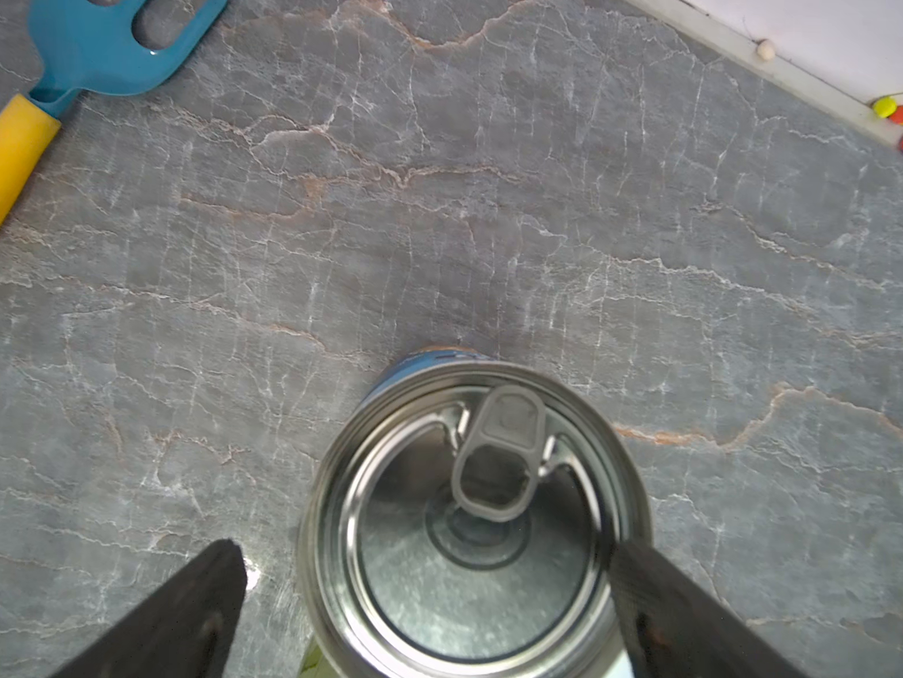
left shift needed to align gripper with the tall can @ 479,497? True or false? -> false
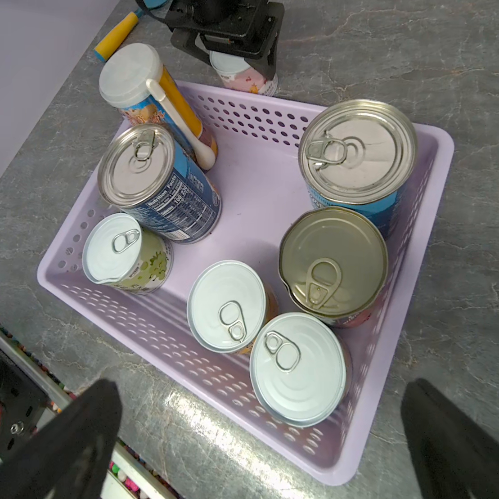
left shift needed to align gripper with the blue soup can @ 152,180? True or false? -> true
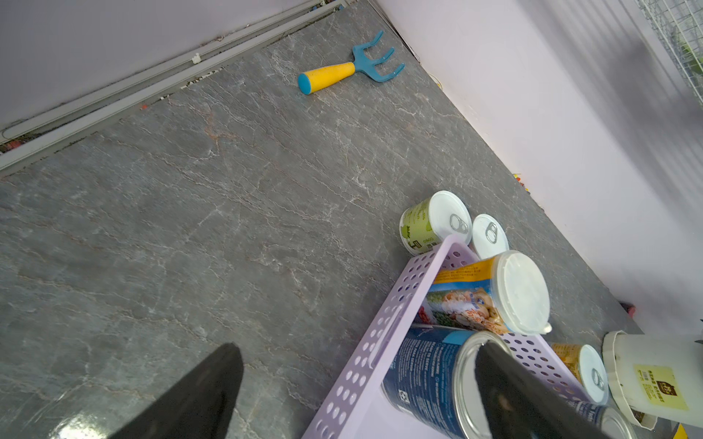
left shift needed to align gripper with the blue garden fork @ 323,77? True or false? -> true
